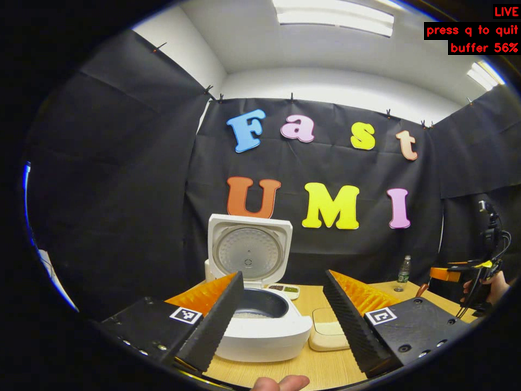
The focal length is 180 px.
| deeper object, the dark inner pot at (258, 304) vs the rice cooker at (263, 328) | The dark inner pot. |
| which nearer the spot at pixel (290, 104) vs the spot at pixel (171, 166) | The spot at pixel (171, 166). |
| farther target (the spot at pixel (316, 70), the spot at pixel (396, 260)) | The spot at pixel (316, 70). |
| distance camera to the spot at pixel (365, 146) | 88 cm. |
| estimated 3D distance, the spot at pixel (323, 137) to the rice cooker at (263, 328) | 105 cm. |
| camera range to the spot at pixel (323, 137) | 94 cm. |
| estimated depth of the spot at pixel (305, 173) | 94 cm. |
